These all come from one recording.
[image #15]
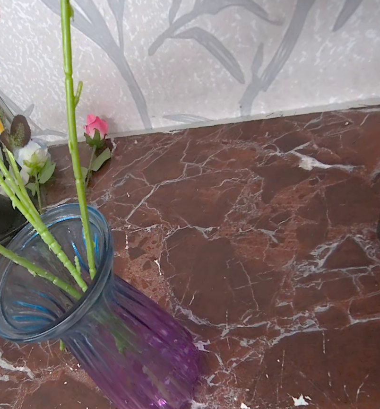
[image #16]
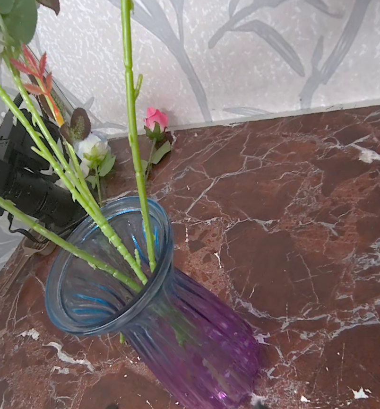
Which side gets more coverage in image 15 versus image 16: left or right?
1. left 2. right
2
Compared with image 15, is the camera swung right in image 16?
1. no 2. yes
1
